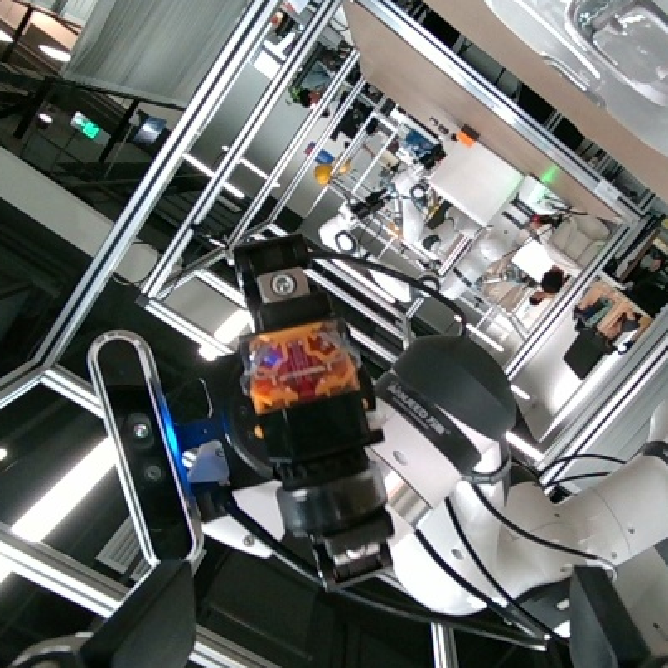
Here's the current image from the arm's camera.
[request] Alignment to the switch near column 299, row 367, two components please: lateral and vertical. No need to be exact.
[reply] Left: 45 millimetres and up: 37 millimetres.
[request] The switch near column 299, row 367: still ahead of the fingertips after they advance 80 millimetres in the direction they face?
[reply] Yes.
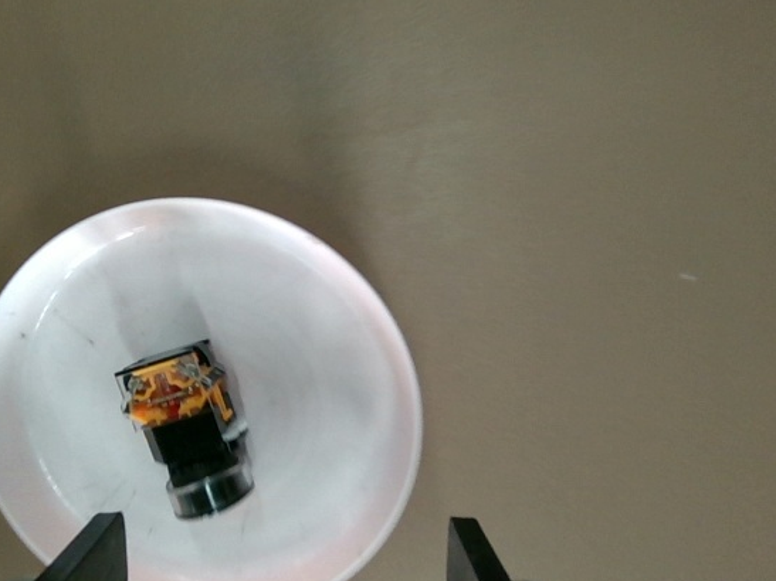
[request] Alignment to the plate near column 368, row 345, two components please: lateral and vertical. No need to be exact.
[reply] Right: 28 millimetres and up: 46 millimetres.
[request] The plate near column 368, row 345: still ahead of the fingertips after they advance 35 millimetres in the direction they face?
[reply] Yes.
